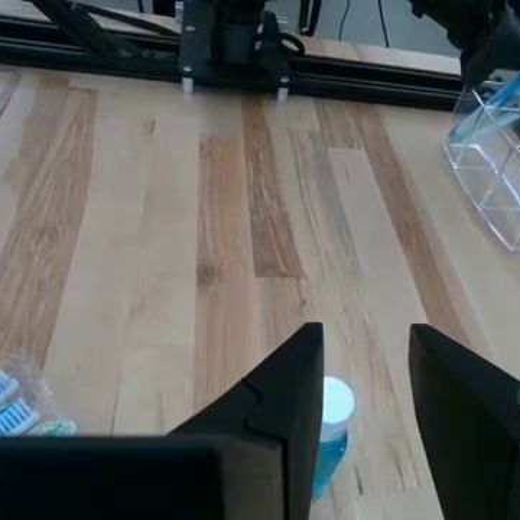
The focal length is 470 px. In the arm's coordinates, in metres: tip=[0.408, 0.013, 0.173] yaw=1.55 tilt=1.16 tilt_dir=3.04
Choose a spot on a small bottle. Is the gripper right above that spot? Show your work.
Small bottle: pixel (337, 390)
Going straight down, the gripper lands: below the image
Error right in the image ≈ 0.014 m
Error up in the image ≈ 0.044 m
Image right, in the arm's axes = (cos(yaw), sin(yaw)) = (cos(1.55), sin(1.55)) = (0.021, 1.000)
Image up, in the arm's axes = (-sin(yaw), cos(yaw)) = (-1.000, 0.021)
Move = error right * image right + error up * image up = 0.014 * (0.021, 1.000) + 0.044 * (-1.000, 0.021) = (-0.044, 0.015) m
New position = tip + move = (0.408, 0.013) + (-0.044, 0.015) = (0.364, 0.028) m
Distance to move = sqrt((-0.044)^2 + 0.015^2) = 0.046 m
Lined up (within 0.02 m)? 0.046 >= 0.02, so no
